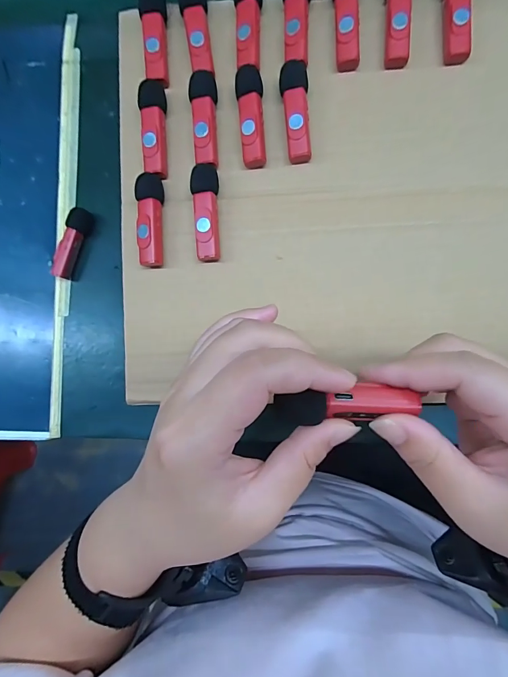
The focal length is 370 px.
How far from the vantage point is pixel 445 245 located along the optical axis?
0.26 m

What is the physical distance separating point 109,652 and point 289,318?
0.25 m

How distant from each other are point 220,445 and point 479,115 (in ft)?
0.94

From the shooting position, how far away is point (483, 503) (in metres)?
0.15

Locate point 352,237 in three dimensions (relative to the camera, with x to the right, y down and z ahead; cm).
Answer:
(7.1, -7.1, 26.4)

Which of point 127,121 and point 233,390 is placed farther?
point 127,121

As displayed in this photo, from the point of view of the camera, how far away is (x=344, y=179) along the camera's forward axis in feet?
0.87

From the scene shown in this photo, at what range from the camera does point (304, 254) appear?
0.873ft

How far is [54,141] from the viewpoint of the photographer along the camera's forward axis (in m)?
0.36

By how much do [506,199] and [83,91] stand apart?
37.5 centimetres

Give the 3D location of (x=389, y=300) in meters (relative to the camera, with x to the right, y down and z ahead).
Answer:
(0.097, -0.026, 0.262)

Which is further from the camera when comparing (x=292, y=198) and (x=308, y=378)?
(x=292, y=198)

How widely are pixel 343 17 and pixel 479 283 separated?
0.667 ft

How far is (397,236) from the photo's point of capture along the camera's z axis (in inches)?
10.31

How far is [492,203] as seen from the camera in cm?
25.8

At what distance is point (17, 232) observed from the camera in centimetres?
35.8

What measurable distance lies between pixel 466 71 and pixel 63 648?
0.46 m

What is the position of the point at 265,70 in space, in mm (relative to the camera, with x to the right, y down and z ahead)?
(9, -192, 272)

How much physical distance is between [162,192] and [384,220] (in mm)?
160

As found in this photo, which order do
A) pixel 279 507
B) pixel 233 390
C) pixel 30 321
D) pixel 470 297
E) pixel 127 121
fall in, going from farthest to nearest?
1. pixel 30 321
2. pixel 127 121
3. pixel 470 297
4. pixel 279 507
5. pixel 233 390

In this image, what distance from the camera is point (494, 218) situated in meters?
0.26

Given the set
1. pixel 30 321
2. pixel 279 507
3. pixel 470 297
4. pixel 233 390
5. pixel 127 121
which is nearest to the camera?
pixel 233 390

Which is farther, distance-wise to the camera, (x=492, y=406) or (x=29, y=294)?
(x=29, y=294)
